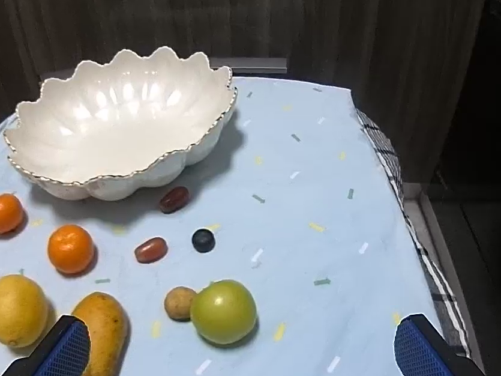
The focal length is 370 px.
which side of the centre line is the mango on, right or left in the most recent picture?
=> left
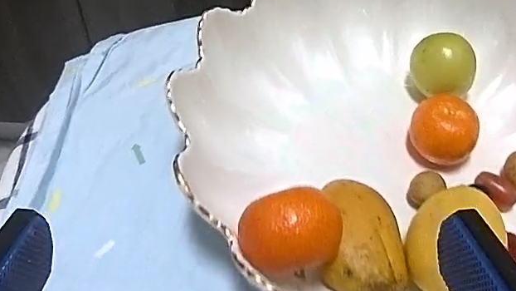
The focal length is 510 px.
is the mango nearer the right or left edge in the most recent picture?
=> right
